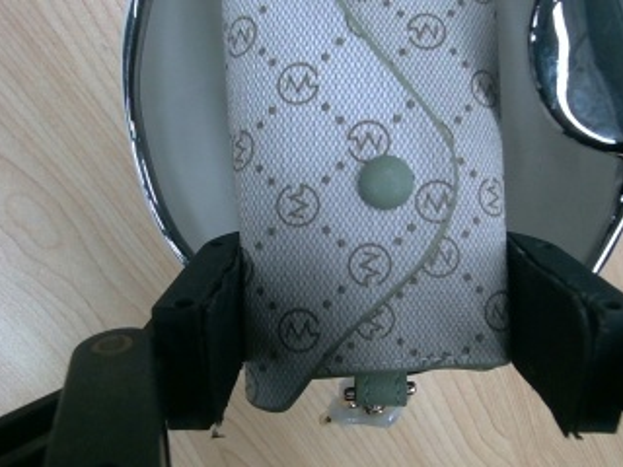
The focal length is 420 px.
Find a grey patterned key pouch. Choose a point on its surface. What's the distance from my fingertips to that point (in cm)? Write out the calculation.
Where the fingertips would meet: at (371, 257), depth ≈ 11.2 cm
Grey patterned key pouch: at (363, 92), depth ≈ 8.2 cm
Ahead = object depth − fingertip depth = 8.2 − 11.2 = -3.0 cm
Right of the fingertips ≈ -0.4 cm
Down from the fingertips ≈ -3.4 cm
Distance = √(ahead² + right² + down²) = √((-3.0)² + (-0.4)² + (-3.4)²) = 4.6 cm
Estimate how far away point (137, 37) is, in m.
0.092
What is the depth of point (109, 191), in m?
0.169
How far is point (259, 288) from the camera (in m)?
0.086
